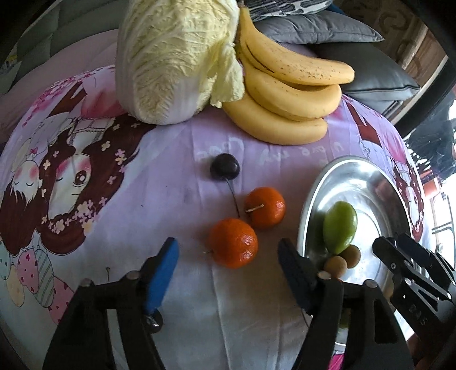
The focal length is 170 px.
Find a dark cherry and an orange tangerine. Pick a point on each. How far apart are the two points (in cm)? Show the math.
Dark cherry: pixel (224, 166), depth ≈ 16.0 cm
Orange tangerine: pixel (233, 242), depth ≈ 12.5 cm
Offset across the image ≈ 6.2 cm
Depth offset = 16.0 - 12.5 = 3.5 cm
Straight-line distance = √(offset across the image² + depth offset²) = √(6.2² + 3.5²) = 7.1 cm
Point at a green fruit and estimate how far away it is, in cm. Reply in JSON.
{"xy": [340, 228], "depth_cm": 14.1}
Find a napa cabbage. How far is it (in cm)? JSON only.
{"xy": [177, 57], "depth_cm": 9.2}
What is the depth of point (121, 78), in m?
0.11
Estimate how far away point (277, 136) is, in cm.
18.9
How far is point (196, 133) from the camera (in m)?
0.18
